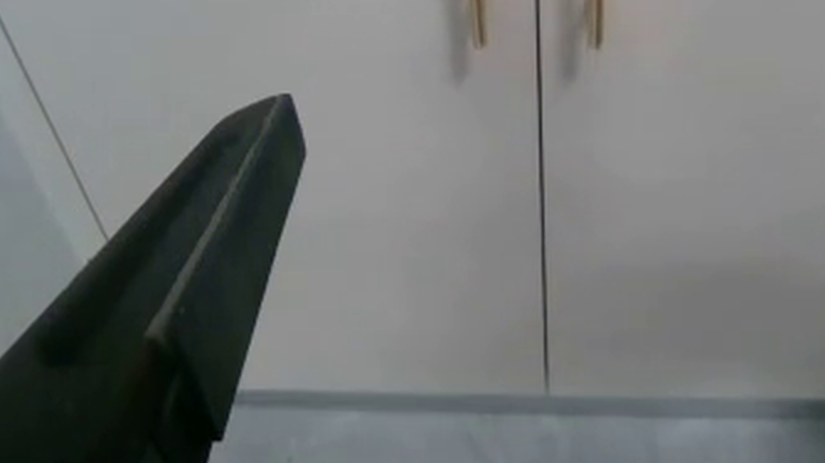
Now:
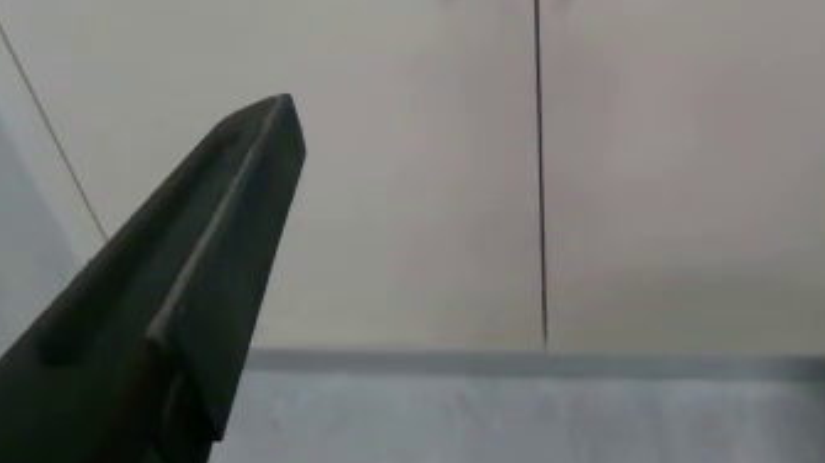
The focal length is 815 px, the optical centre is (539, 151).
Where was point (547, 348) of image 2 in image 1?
[549, 386]
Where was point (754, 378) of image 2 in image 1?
[747, 416]
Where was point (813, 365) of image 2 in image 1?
[805, 404]
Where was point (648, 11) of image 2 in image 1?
[643, 93]
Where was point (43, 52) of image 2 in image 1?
[79, 127]
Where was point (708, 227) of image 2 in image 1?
[700, 283]
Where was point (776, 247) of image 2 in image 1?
[766, 301]
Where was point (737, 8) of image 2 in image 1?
[726, 91]
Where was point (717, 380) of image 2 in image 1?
[712, 418]
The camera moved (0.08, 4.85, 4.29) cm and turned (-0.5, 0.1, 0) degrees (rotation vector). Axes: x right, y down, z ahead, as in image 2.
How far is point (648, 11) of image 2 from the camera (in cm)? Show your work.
In image 1: (643, 93)
Lens distortion: small
With the camera's turn undone = (643, 93) rotated by (0.5, -0.1, 0) degrees = (642, 86)
Shift in y = 86 − 11 = 75 px
Pixels from centre = 86 − 151 = -65 px
Depth = (focal length × move down − pixels from centre × move ahead) / shift = (815 × 4.85 − (-65) × 4.29) / 75 = (3952.75 − (-278.85)) / 75 = 4231.6 / 75 = 56.4 cm
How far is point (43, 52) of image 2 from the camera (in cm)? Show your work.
In image 1: (79, 127)
Lens distortion: small
With the camera's turn undone = (79, 127) rotated by (0.5, -0.1, 0) degrees = (77, 120)
Shift in y = 120 − 52 = 68 px
Pixels from centre = 120 − 151 = -31 px
Depth = (focal length × move down − pixels from centre × move ahead) / shift = (815 × 4.85 − (-31) × 4.29) / 68 = (3952.75 − (-132.99)) / 68 = 4085.74 / 68 = 60.1 cm
